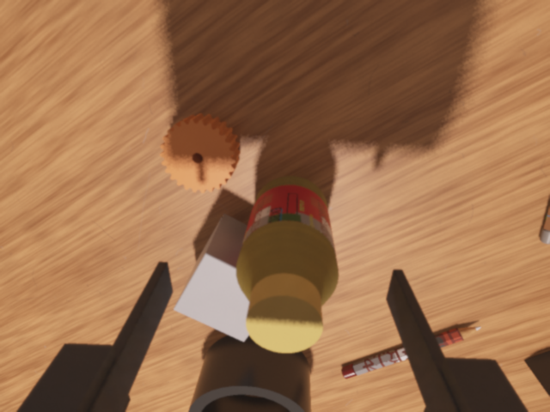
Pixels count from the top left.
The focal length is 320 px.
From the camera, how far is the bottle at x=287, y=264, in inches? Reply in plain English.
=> That's 5.2 inches.
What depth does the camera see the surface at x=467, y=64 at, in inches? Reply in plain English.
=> Roughly 6.7 inches.
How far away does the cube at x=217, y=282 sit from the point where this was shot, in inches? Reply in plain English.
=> Close to 7.2 inches.
